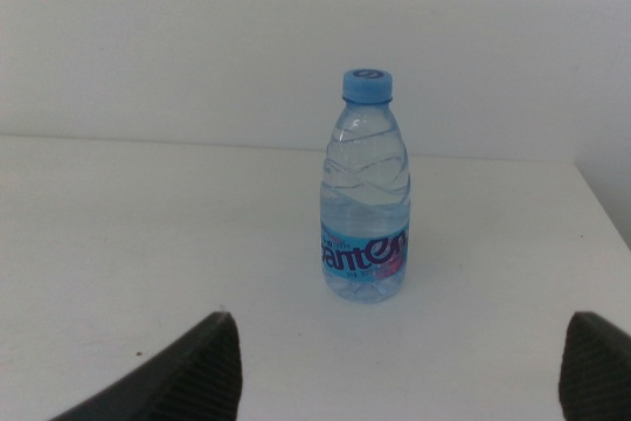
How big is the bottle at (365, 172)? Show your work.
Real size ≈ 16.6 cm
Edges: (365, 69), (365, 302)
Size in the image = 302 − 69 = 233 px
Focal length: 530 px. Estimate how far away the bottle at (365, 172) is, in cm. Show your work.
Distance = focal length × real size / size in the image = 530 × 16.6 / 233 = 37.8 cm
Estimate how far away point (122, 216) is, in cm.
48.4
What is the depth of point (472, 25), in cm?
56.6
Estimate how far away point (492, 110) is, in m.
0.614
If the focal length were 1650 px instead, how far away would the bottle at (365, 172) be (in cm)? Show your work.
Distance = focal length × real size / size in the image = 1650 × 16.6 / 233 = 117.6 cm
